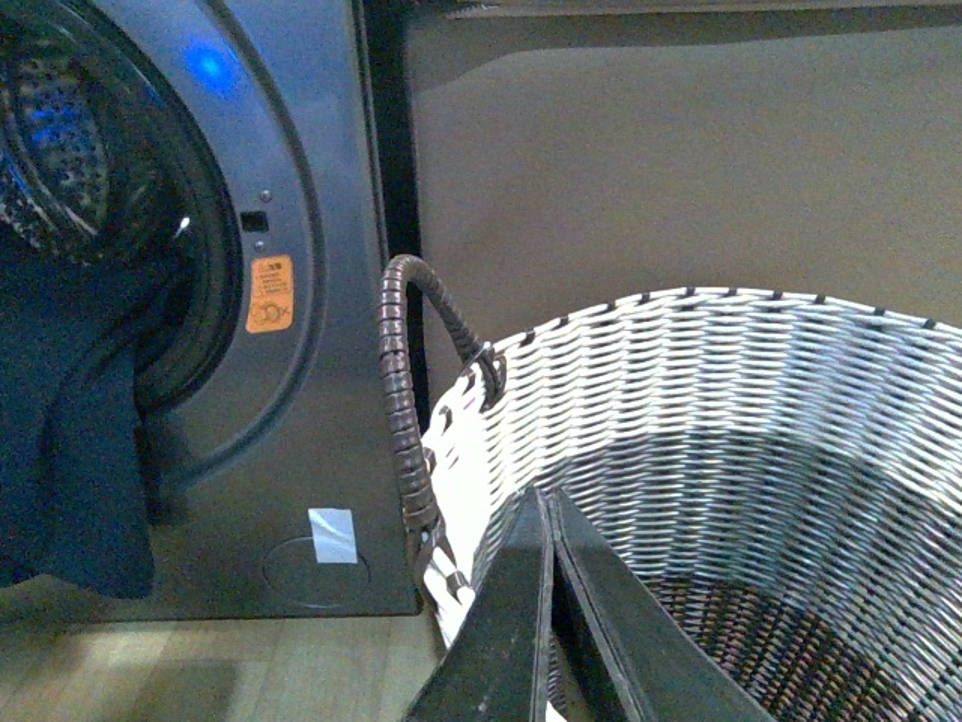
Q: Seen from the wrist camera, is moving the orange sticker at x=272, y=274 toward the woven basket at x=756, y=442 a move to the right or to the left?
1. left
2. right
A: 2
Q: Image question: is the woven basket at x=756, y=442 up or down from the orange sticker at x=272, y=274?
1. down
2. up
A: 1
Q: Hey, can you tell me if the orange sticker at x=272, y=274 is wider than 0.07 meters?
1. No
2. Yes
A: 1
